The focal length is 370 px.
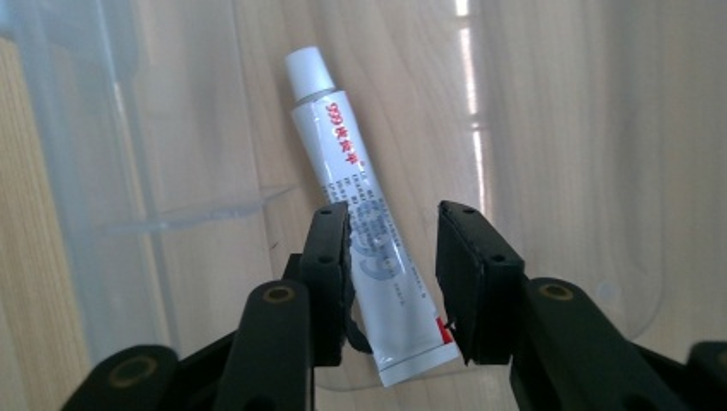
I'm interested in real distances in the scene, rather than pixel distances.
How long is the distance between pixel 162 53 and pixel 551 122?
0.518ft

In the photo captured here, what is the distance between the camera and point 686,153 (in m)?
0.162

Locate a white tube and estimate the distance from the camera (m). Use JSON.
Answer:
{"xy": [360, 213], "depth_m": 0.135}

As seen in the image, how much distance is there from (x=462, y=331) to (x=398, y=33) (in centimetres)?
11.6

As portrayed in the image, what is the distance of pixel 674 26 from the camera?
154 mm

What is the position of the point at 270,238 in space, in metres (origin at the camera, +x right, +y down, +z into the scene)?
(-0.038, 0.014, 0.154)

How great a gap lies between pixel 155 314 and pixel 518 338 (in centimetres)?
14.2

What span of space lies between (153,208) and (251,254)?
42mm

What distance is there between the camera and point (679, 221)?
166 millimetres

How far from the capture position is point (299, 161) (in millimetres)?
151

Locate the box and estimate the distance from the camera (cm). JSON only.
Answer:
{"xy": [129, 172], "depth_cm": 14.5}

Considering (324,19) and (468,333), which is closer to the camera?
(468,333)

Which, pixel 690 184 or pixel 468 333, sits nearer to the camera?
pixel 468 333

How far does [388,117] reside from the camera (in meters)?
0.151

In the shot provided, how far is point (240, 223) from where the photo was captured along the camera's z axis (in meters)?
0.151

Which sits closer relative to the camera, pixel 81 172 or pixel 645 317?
pixel 81 172

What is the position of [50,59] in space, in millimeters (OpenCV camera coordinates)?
(-117, -55, 138)

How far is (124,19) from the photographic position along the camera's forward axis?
0.139 meters

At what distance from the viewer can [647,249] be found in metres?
0.166
